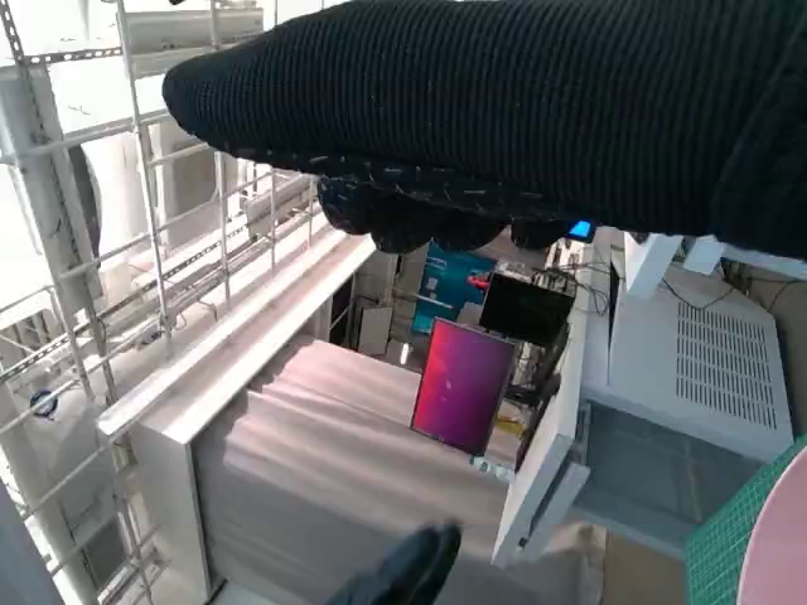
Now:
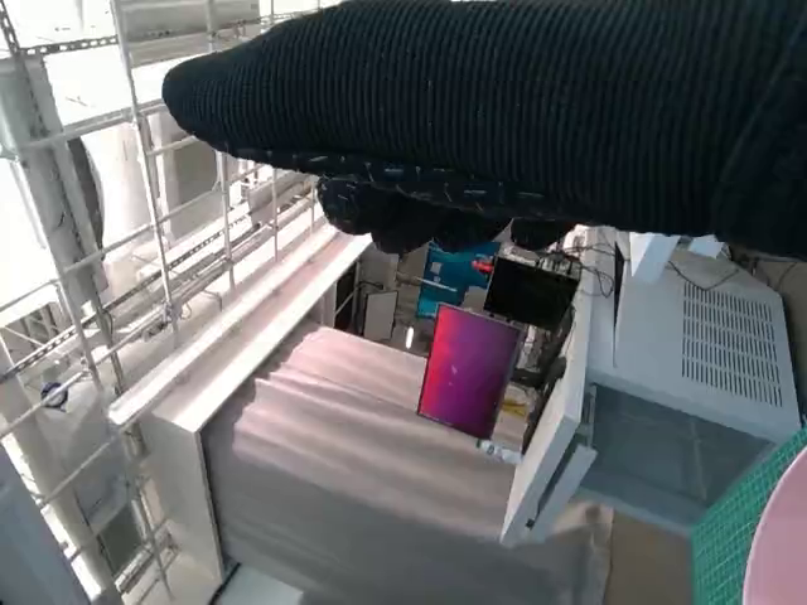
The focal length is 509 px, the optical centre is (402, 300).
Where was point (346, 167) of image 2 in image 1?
on the gripper
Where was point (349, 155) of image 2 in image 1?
on the gripper
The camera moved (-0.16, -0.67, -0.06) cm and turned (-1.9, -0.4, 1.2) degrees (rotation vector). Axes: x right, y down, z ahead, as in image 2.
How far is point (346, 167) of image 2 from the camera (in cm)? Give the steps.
In image 1: it moves with the camera, so can't triangulate
Depth ≈ 7.9 cm
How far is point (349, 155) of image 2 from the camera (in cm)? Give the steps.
In image 1: it moves with the camera, so can't triangulate
Depth ≈ 7.7 cm
